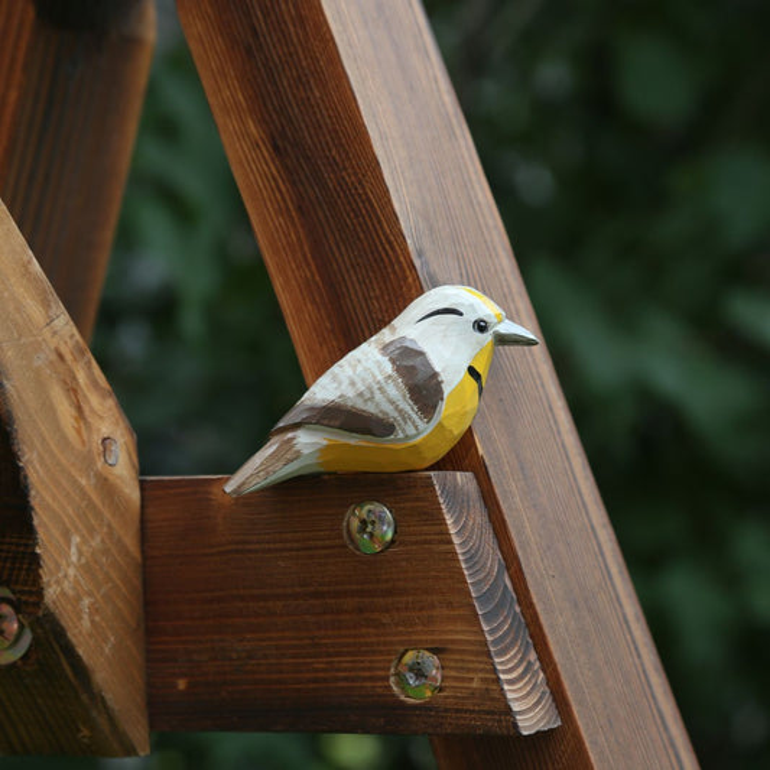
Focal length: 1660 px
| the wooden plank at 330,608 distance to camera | 61.6 cm. |
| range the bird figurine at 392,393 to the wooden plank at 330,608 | 8.6 cm. |
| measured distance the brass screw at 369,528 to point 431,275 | 10.2 cm. |
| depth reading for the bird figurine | 59.3 cm. |
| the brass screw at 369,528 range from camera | 60.6 cm. |
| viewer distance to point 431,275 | 63.7 cm. |
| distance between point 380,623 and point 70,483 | 12.6 cm. |
